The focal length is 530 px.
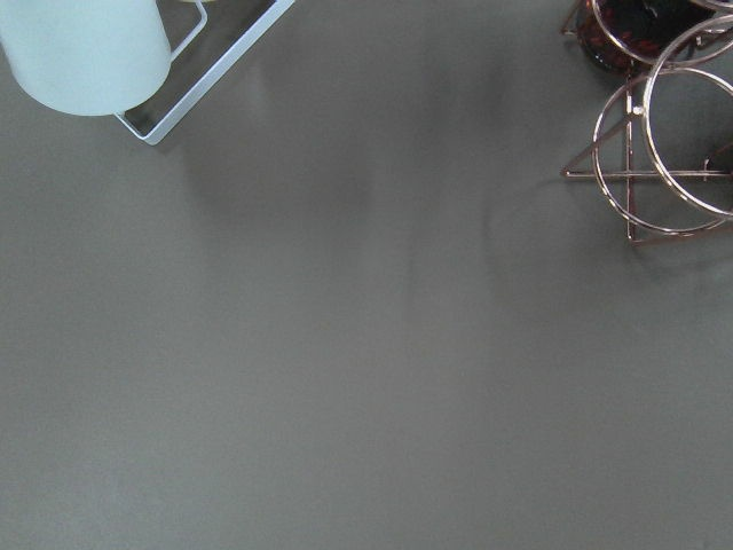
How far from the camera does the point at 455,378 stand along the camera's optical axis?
338mm

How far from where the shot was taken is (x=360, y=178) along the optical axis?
0.345 metres

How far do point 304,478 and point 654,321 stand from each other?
0.242 m

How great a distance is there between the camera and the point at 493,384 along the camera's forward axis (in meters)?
0.337

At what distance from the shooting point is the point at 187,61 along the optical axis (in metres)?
0.354

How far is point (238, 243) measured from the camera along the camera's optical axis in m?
0.349

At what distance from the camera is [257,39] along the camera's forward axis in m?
0.352

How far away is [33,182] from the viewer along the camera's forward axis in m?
0.358

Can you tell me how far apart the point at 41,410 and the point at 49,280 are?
0.088 meters

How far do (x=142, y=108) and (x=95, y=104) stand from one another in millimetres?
99

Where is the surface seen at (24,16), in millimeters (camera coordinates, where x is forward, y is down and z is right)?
(224, -111, -145)

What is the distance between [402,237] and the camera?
1.123 ft

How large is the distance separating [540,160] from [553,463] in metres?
0.191

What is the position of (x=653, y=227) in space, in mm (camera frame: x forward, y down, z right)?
(325, -31, 175)

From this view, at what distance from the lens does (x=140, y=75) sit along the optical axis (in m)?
0.264

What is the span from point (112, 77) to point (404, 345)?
219 millimetres

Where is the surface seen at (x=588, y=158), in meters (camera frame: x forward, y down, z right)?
(0.336, -0.075, 0.140)

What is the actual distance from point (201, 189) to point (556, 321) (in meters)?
0.244
